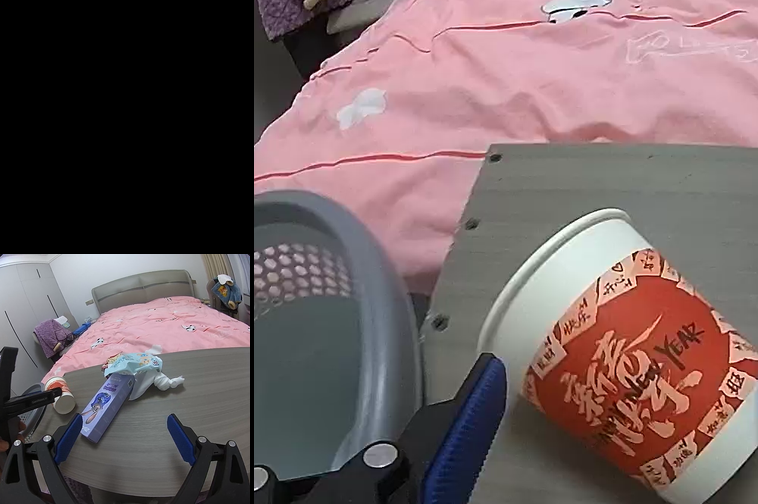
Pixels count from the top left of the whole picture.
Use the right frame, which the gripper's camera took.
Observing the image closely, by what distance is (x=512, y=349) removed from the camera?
13.0 cm

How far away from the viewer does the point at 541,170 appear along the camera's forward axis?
25.4 centimetres

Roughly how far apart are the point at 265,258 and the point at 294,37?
3.446ft

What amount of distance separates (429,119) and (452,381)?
0.318m

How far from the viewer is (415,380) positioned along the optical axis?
0.611 feet

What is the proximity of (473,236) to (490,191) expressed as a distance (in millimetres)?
31

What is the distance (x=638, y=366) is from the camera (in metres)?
0.113

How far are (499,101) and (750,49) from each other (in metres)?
0.261

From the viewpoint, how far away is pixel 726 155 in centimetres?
22.6

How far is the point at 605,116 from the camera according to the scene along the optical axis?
39.5cm

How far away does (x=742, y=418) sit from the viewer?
0.345 feet

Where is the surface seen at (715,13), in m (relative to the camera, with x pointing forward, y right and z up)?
(0.450, 0.225, 0.282)

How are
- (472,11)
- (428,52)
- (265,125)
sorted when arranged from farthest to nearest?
(265,125) > (472,11) > (428,52)

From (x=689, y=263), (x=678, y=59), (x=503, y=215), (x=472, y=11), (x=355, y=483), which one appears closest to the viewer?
(x=355, y=483)

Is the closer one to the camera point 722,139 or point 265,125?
point 722,139

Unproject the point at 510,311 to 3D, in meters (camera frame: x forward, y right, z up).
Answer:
(0.129, 0.001, -0.016)

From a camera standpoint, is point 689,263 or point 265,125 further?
point 265,125

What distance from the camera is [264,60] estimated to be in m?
1.304

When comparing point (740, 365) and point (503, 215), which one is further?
point (503, 215)

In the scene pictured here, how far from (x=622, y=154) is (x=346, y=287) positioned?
0.197 m

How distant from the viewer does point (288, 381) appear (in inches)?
13.25

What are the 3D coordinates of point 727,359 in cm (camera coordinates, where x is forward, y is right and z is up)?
(11.2, 5.8, -2.9)

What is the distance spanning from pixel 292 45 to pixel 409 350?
1.219 m
